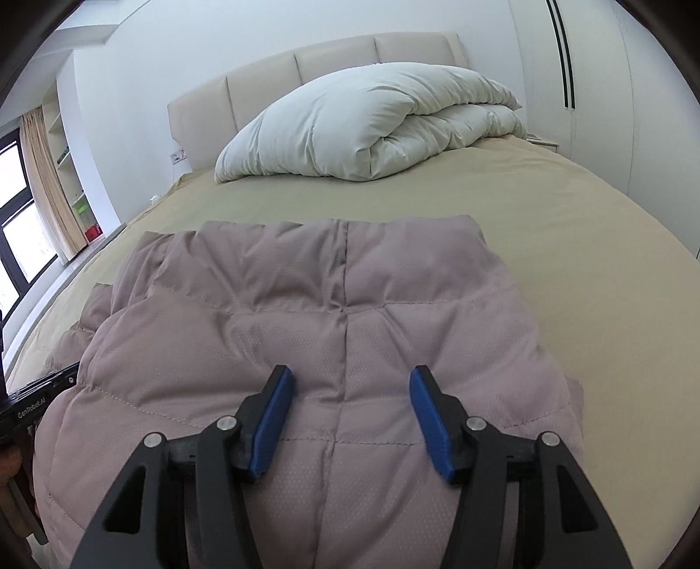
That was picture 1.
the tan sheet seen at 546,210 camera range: 24.4 centimeters
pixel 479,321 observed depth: 12.2 centimeters
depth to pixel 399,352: 12.1 centimeters
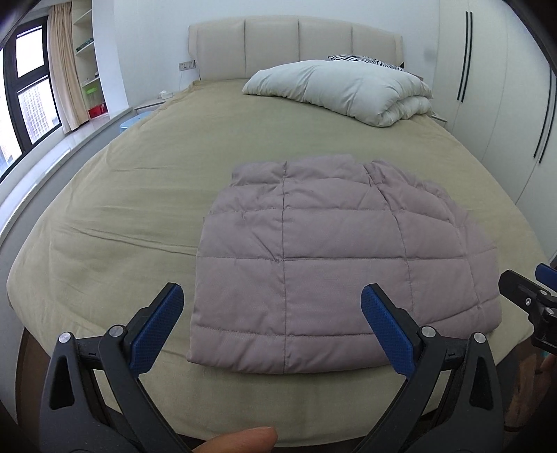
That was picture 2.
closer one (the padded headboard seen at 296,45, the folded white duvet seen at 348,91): The folded white duvet
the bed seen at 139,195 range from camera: 37.8 centimeters
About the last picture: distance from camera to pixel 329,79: 68.7 centimeters
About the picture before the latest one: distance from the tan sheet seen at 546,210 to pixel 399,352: 27.9 centimeters
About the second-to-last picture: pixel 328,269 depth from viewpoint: 15.7 centimeters
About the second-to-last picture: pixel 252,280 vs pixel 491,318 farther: Pixel 252,280
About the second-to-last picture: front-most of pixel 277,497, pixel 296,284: Pixel 277,497
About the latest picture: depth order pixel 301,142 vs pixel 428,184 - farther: Pixel 301,142
